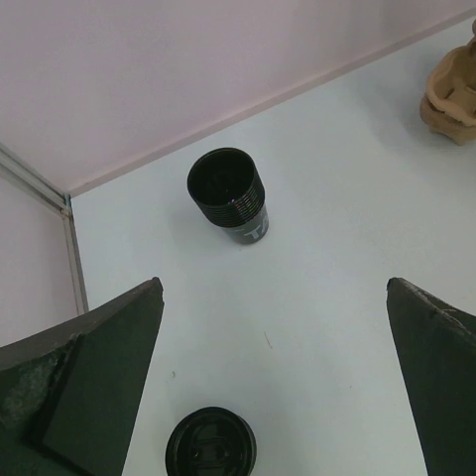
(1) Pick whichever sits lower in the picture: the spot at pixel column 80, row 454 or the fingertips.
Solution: the spot at pixel column 80, row 454
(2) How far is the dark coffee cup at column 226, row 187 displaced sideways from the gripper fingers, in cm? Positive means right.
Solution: -6.8
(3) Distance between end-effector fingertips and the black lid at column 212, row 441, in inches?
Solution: 13.8
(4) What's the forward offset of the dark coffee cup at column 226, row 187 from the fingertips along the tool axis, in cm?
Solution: 32.2
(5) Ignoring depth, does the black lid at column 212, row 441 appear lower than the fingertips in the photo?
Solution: yes
